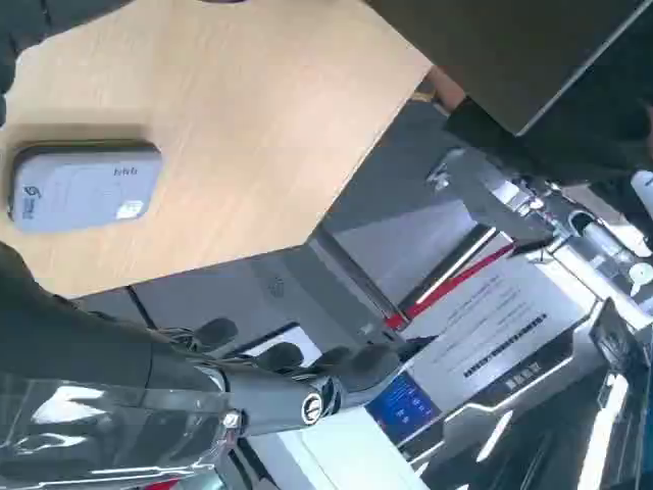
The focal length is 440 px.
z offset point x=316, y=28 from point x=110, y=185: 0.062 m
measured distance point x=649, y=227 to point x=137, y=63: 2.037 m
depth offset point x=165, y=121 relative to point x=137, y=63: 0.062 m
